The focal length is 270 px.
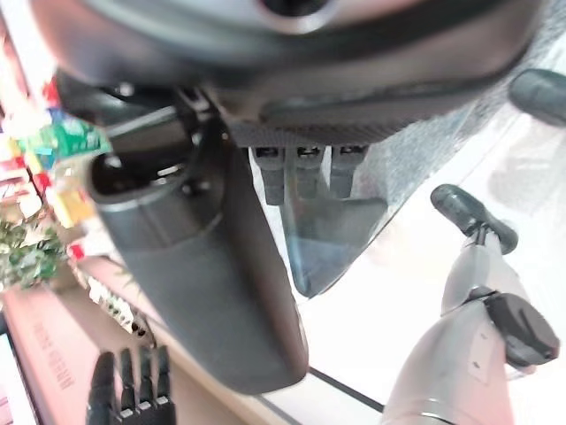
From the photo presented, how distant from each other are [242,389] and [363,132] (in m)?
0.090

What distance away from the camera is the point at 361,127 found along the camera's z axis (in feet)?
0.205

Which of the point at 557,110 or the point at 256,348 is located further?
the point at 557,110

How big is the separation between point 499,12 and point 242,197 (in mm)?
56

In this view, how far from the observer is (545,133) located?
1.451 ft

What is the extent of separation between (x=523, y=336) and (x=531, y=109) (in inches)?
15.15

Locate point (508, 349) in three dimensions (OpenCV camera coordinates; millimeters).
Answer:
(211, 120, 247)

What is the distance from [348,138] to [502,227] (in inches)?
24.33

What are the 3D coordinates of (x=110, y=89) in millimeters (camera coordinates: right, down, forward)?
(-29, -23, 46)

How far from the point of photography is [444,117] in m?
0.497

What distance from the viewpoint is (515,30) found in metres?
0.042

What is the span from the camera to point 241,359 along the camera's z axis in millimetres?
79

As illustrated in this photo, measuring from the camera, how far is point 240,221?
0.062 metres

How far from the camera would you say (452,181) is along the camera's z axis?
0.564m

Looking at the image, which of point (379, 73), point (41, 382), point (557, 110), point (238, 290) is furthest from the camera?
point (41, 382)

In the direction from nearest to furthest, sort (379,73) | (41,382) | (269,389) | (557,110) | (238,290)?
(379,73), (238,290), (269,389), (557,110), (41,382)

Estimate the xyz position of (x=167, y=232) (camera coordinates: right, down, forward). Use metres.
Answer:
(-0.023, 0.002, 0.053)

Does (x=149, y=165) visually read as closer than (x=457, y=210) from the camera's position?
Yes

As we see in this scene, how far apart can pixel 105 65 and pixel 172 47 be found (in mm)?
12

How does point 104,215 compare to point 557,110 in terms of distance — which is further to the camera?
point 557,110

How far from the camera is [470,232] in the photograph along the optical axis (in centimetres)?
48.9

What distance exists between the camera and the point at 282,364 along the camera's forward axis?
8.5cm

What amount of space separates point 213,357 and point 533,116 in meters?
0.606
